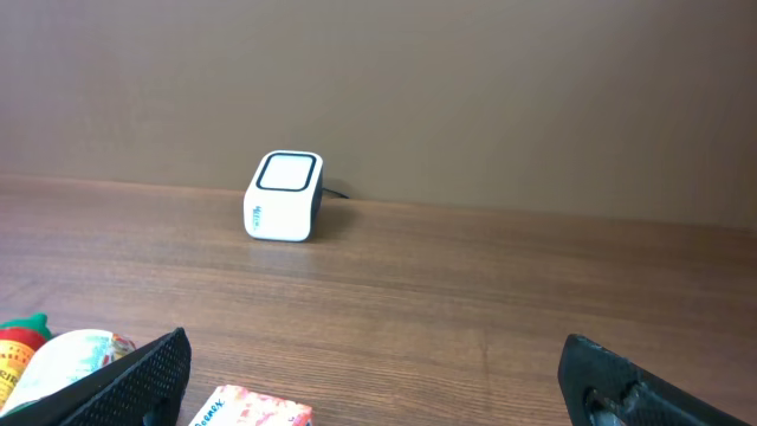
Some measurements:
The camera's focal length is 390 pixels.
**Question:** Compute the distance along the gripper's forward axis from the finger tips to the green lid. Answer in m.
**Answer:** 0.170

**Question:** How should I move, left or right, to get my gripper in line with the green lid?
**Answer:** left

